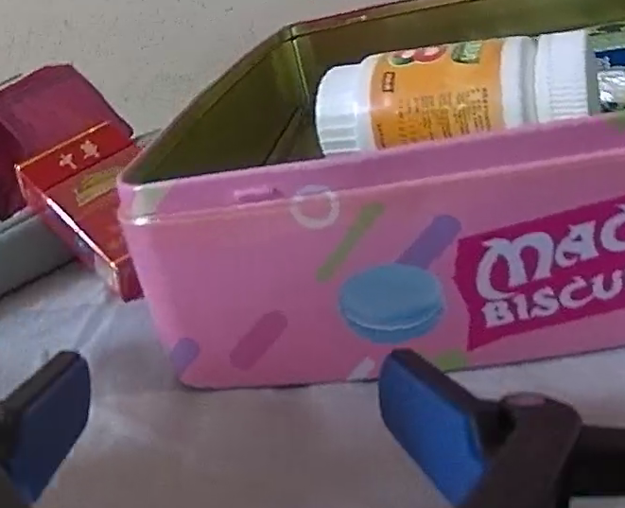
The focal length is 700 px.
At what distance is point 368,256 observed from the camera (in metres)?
0.19

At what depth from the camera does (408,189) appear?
178 mm

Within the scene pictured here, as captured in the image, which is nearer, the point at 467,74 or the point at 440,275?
the point at 440,275

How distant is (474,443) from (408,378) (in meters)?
0.03

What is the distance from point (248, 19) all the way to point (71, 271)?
238mm

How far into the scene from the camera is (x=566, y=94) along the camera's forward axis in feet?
0.72

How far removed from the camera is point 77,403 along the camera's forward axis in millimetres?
127

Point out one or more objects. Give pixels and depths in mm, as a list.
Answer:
- bottle (453, 100): 237 mm

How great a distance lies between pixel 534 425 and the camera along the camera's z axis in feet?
0.31

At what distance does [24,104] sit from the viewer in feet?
1.18

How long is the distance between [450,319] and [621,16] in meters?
0.33

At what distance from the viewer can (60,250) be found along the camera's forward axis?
1.091ft

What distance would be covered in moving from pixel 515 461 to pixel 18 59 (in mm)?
526

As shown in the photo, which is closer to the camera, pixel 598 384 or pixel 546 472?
pixel 546 472

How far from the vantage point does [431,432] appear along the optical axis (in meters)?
0.12

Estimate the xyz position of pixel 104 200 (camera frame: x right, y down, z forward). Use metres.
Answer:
(-0.092, -0.024, 0.303)

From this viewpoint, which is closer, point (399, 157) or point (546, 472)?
point (546, 472)

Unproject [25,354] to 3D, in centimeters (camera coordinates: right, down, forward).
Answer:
(-11.7, 4.3, 27.1)
